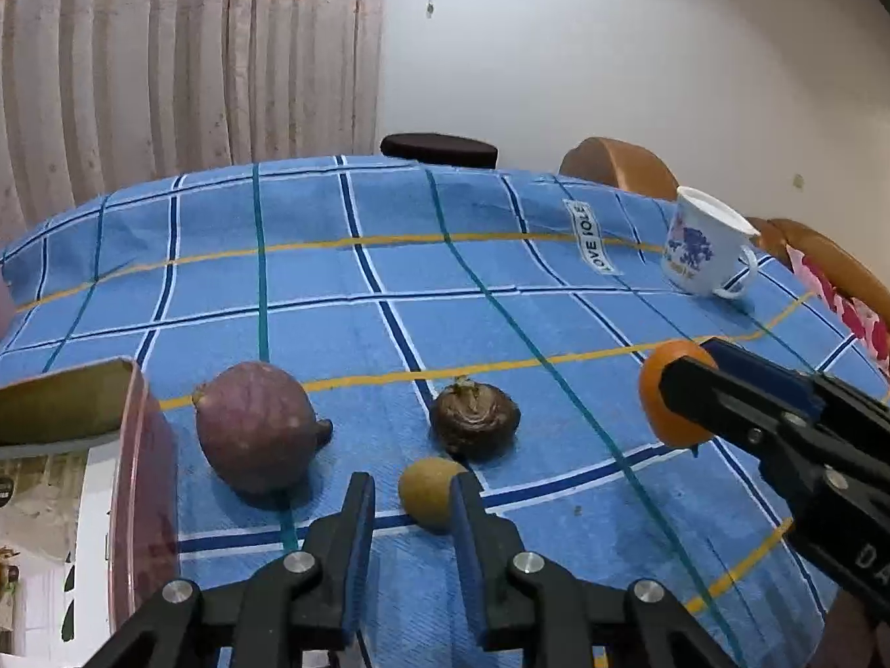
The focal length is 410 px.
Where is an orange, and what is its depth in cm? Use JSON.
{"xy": [675, 431], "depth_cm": 11.7}
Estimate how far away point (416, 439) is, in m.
0.182
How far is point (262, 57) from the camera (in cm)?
109.4
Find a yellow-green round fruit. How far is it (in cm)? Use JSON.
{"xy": [423, 487], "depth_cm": 14.2}
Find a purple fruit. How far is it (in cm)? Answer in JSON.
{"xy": [259, 431], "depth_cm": 12.8}
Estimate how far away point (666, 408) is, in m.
0.116
